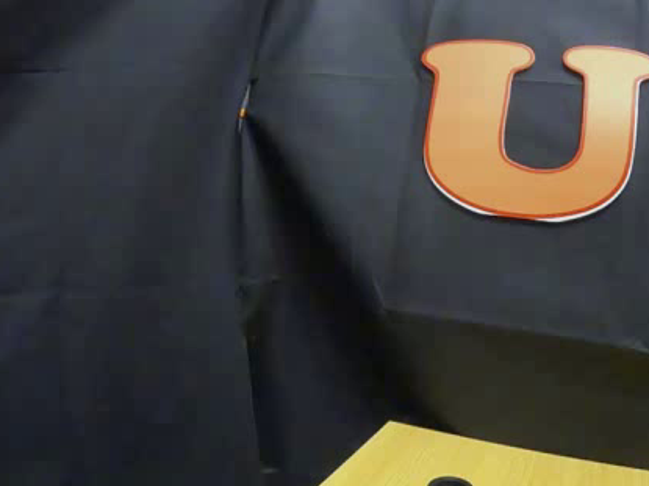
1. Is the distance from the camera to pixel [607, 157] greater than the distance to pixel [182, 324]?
No.
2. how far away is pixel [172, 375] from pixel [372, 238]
Around 367 millimeters.
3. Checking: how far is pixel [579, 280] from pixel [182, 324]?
Around 555 millimeters.
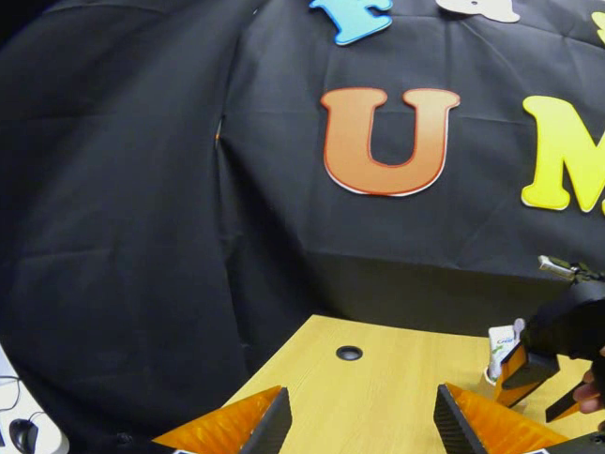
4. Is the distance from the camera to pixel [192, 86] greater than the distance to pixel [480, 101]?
Yes.
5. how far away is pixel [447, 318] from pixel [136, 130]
Around 903 millimeters.
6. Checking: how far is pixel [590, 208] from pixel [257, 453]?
Around 773 millimeters.
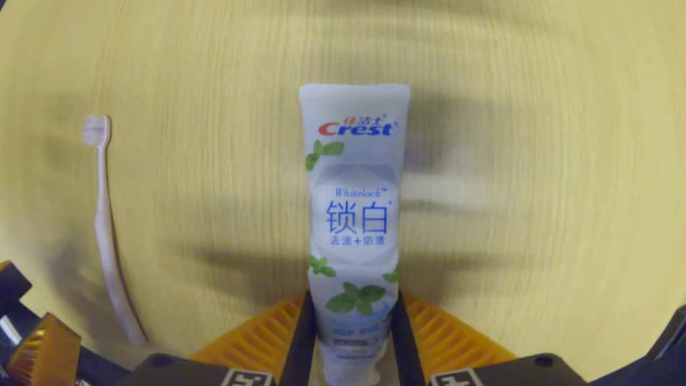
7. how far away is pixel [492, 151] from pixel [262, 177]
Around 102 millimeters.
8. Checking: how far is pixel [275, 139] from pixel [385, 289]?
Around 85 millimeters.
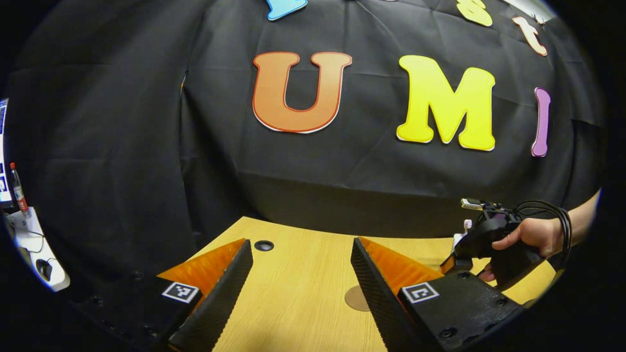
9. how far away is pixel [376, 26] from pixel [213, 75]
Around 604 millimeters.
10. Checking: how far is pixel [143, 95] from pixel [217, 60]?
Around 297 millimeters.
